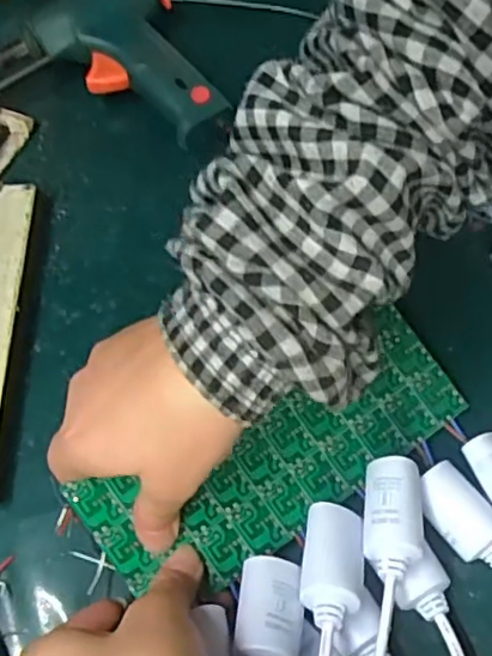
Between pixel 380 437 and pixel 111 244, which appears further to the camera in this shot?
pixel 111 244

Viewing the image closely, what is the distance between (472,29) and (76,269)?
0.271 meters

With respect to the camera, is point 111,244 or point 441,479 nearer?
point 441,479

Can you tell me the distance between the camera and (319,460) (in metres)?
0.339

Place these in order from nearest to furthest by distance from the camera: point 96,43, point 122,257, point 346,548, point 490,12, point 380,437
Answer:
point 490,12
point 346,548
point 380,437
point 122,257
point 96,43

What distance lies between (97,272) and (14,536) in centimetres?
16.3

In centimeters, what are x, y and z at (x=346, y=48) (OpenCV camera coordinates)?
(3.4, -9.5, 24.7)

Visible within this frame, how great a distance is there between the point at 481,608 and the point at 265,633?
112mm

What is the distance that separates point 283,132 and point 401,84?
0.043 metres

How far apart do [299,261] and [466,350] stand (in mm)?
179

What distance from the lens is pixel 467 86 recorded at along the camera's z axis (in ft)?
0.760

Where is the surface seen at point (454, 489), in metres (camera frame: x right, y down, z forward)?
(0.098, 0.076, 0.319)

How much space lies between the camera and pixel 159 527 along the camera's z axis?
30.9 centimetres

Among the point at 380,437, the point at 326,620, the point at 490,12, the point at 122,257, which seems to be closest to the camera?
the point at 490,12

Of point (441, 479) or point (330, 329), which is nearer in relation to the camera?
point (330, 329)

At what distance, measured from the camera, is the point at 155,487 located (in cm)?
27.5

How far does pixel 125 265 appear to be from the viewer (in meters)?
0.427

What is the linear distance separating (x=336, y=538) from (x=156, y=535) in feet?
0.273

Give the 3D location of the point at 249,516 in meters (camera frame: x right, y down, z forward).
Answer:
(0.002, 0.092, 0.328)

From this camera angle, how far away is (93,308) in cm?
41.2

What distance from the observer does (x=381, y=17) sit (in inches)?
9.57

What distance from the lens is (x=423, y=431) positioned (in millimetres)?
346

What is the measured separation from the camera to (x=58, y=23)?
47.8cm
